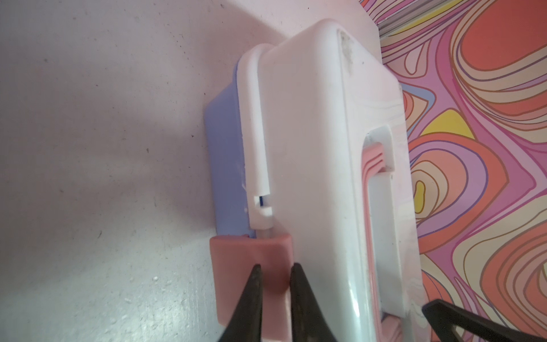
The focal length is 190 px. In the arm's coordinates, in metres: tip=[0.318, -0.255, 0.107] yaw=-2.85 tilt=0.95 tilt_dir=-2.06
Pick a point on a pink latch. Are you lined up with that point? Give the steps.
Pink latch: pixel (235, 254)
Where the gripper would land if it went straight down: (274, 278)
Error right in the image ≈ -0.008 m
Error up in the image ≈ 0.008 m
Image right, in the arm's axes = (cos(yaw), sin(yaw)) = (cos(-2.85), sin(-2.85)) = (-0.958, -0.287)
Image up, in the arm's axes = (-sin(yaw), cos(yaw)) = (0.287, -0.958)
Move = error right × image right + error up × image up = -0.008 × (-0.958, -0.287) + 0.008 × (0.287, -0.958) = (0.010, -0.005) m
New position = tip + move = (0.318, -0.255) + (0.010, -0.005) = (0.328, -0.260) m
Length of the move = √(0.010² + (-0.005)²) = 0.011 m
Lined up (within 0.02 m)? 0.011 < 0.02, so yes
